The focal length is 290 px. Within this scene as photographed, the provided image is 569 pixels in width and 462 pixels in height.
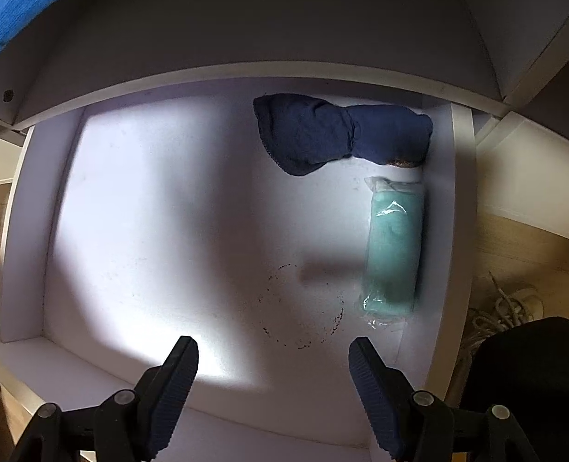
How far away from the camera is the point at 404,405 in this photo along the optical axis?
0.068m

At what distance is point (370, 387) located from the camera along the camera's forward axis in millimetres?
85

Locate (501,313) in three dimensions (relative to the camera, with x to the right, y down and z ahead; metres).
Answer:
(0.270, 0.092, 0.264)

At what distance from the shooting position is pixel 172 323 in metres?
0.228

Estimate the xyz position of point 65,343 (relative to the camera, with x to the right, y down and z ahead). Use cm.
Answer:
(-26.4, 12.7, 24.6)

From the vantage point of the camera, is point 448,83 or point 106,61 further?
point 106,61

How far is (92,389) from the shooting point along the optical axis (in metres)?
0.193

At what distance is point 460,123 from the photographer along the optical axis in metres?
0.148

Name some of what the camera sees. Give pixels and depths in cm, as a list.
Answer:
- white drawer [136, 220]: 25.0 cm

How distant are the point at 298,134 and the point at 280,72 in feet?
0.188

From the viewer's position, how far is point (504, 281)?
28.3cm

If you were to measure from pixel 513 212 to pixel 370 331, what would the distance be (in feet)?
0.733

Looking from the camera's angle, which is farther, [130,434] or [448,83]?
[448,83]

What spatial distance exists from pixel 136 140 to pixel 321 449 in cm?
35.1

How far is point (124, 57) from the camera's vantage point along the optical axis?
17.5 centimetres

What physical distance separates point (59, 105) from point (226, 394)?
31.3 centimetres

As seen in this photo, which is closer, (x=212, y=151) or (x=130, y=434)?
(x=130, y=434)

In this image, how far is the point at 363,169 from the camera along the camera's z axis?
0.223 metres
